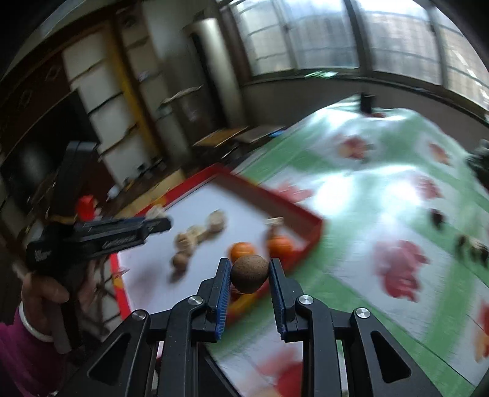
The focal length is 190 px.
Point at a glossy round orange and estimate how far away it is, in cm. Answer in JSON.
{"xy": [238, 250], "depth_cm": 20.5}
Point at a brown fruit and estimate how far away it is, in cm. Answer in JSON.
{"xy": [250, 269], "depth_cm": 10.9}
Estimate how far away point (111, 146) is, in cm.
146.6
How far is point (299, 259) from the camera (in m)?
0.21
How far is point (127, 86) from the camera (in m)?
1.22
